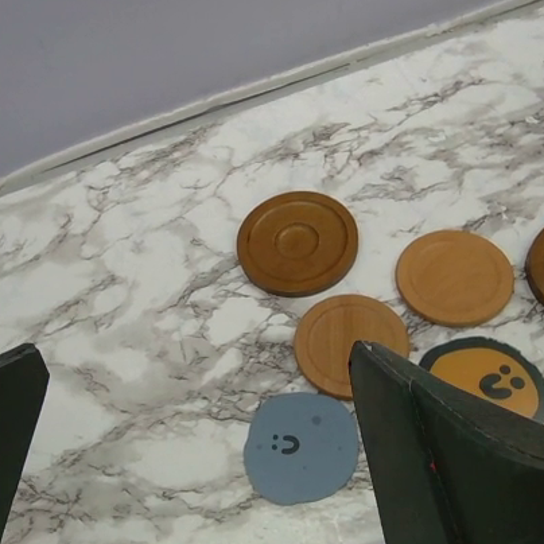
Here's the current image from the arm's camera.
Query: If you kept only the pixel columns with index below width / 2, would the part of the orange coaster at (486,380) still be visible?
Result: no
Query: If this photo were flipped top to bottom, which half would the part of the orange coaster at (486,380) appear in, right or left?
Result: right
